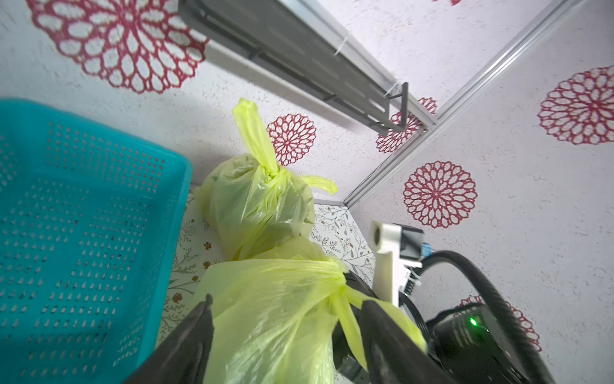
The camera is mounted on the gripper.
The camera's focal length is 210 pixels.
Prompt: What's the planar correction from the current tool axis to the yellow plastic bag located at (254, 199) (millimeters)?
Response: left: 54 mm and down: 62 mm

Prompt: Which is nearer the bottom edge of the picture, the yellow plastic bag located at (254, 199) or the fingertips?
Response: the fingertips

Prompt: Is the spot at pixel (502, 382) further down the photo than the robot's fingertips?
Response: yes

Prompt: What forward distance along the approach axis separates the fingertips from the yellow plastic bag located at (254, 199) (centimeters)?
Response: 20.8 cm

